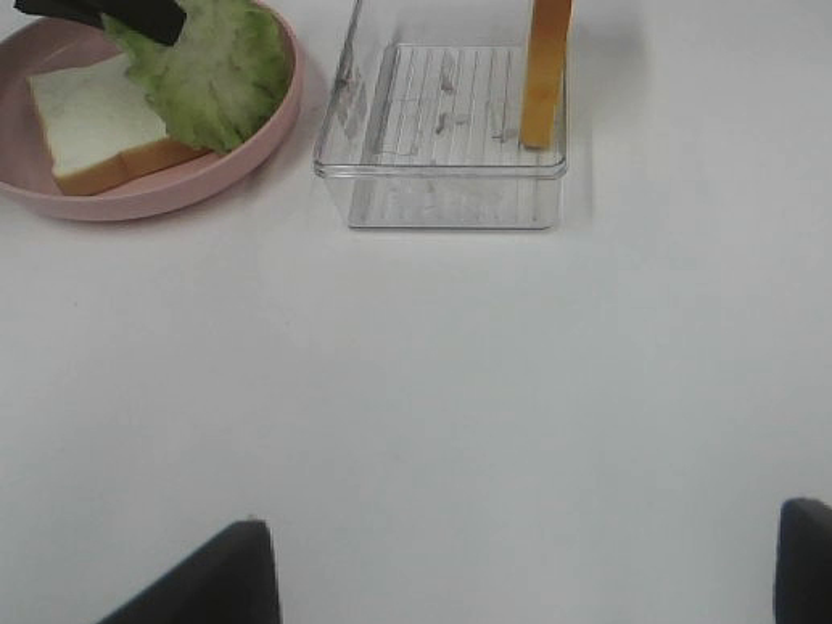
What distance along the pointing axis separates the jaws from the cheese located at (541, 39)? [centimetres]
The cheese located at (541, 39) is 35.3cm ahead.
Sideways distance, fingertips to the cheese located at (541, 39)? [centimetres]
Just about 2.1cm to the right.
